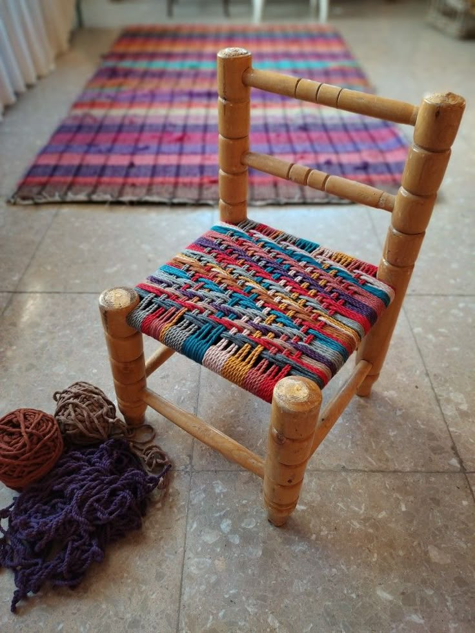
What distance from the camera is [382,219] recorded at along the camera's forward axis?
1.56 meters

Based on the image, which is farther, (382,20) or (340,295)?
(382,20)

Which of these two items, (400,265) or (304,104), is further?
(304,104)

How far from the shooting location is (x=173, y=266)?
0.83 m

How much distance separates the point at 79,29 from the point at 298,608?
311cm

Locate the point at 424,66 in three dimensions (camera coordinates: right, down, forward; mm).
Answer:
(878, -1174, 2490)

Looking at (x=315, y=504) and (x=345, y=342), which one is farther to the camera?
(x=315, y=504)

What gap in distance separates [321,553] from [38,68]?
233 centimetres

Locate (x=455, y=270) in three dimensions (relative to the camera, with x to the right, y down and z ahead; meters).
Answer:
(0.56, -0.12, 1.36)

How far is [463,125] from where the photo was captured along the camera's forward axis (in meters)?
2.03

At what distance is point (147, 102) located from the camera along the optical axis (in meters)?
2.13

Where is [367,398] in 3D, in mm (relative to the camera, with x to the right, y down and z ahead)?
(254, 160, 1036)

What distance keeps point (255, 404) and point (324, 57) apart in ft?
6.81

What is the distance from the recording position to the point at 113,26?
2.96 meters

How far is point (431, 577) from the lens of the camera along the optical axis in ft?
2.54

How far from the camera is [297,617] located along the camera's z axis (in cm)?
73

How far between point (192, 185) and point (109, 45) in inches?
60.2

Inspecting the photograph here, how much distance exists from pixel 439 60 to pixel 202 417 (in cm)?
238

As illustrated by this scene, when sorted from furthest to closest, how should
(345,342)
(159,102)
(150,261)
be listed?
1. (159,102)
2. (150,261)
3. (345,342)

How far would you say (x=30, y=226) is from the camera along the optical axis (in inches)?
58.6

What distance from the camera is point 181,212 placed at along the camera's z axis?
156 centimetres

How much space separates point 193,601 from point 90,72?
232 cm

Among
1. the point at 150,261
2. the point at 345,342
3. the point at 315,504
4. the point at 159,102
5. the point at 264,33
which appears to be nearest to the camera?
the point at 345,342
